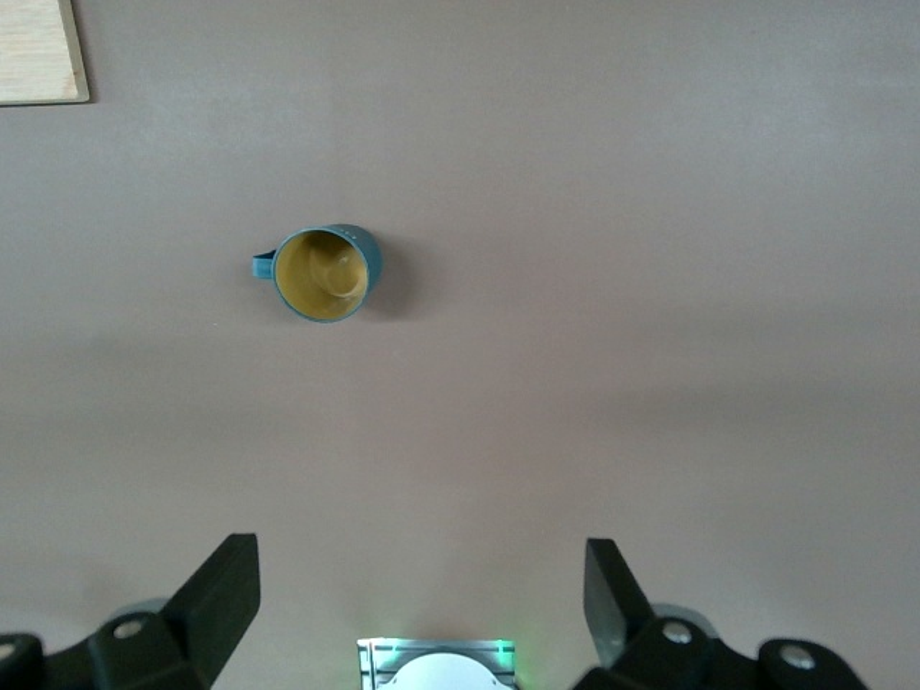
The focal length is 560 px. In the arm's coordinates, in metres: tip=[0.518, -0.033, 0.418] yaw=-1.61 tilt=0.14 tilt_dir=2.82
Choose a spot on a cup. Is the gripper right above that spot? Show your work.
Cup: at (324, 269)
Where the gripper would land: (464, 302)
Gap right in the picture ≈ -0.141 m
Gap up in the picture ≈ 0.035 m
Picture right, in the arm's axes = (cos(yaw), sin(yaw)) = (cos(-1.61), sin(-1.61)) = (-0.039, -0.999)
Picture up, in the arm's axes = (-sin(yaw), cos(yaw)) = (0.999, -0.039)
Move = gap right * picture right + gap up * picture up = -0.141 * (-0.039, -0.999) + 0.035 * (0.999, -0.039) = (0.040, 0.139) m
New position = tip + move = (0.518, -0.033) + (0.040, 0.139) = (0.558, 0.106) m
Length of the move = sqrt(0.040^2 + 0.139^2) = 0.145 m
Lined up (within 0.02 m)? 0.145 >= 0.02, so no
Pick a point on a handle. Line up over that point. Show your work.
Handle: at (263, 262)
Where the gripper would land: (464, 302)
Gap right in the picture ≈ -0.172 m
Gap up in the picture ≈ 0.051 m
Picture right, in the arm's axes = (cos(yaw), sin(yaw)) = (cos(-1.61), sin(-1.61)) = (-0.039, -0.999)
Picture up, in the arm's axes = (-sin(yaw), cos(yaw)) = (0.999, -0.039)
Move = gap right * picture right + gap up * picture up = -0.172 * (-0.039, -0.999) + 0.051 * (0.999, -0.039) = (0.058, 0.170) m
New position = tip + move = (0.518, -0.033) + (0.058, 0.170) = (0.576, 0.137) m
Length of the move = sqrt(0.058^2 + 0.170^2) = 0.180 m
Lined up to begin with (within 0.02 m)? 0.180 >= 0.02, so no
